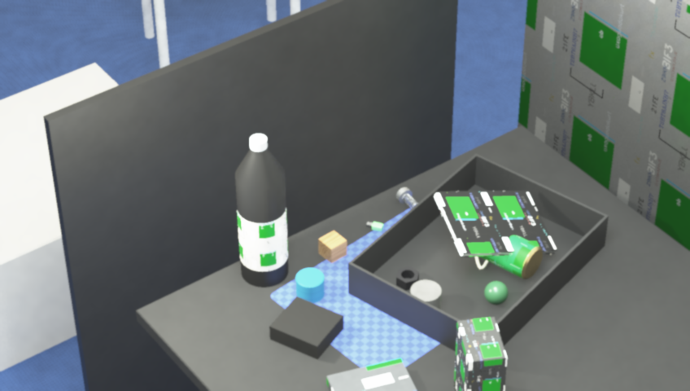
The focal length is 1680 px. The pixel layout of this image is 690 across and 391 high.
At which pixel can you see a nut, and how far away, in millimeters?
(405, 274), 3081 millimeters

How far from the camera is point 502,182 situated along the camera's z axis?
10.627 ft

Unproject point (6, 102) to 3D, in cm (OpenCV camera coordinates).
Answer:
(-86.9, -24.0, 430.7)

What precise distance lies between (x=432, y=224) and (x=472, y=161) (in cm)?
15.0

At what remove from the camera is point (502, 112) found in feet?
15.76

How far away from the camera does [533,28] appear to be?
327.5 centimetres

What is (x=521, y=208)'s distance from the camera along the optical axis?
313.1 cm

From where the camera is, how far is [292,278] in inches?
121.74

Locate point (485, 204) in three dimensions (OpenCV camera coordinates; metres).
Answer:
(0.259, 0.017, 3.096)

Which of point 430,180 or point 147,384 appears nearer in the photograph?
point 430,180

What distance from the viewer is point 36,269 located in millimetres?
3915

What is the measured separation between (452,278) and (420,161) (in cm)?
65.6

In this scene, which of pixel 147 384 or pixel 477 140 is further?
pixel 477 140

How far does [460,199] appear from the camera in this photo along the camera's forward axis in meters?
3.08

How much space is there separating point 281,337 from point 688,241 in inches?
31.22

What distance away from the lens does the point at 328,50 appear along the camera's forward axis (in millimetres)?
3333

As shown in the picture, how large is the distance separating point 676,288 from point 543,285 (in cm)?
26.6

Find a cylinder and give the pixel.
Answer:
(310, 284)

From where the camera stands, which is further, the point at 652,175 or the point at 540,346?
the point at 652,175
